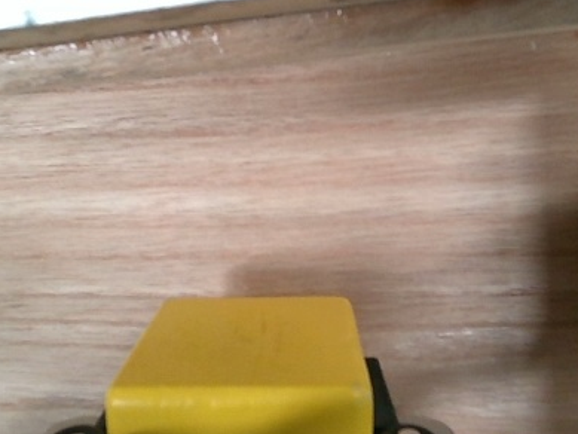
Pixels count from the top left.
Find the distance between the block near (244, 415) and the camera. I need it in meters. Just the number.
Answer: 0.104
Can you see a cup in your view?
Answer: No
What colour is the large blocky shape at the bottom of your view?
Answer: Yellow
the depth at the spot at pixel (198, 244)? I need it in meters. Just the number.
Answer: 0.186
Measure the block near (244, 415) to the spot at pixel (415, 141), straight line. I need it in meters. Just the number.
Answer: 0.102
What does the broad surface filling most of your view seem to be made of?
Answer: Wood
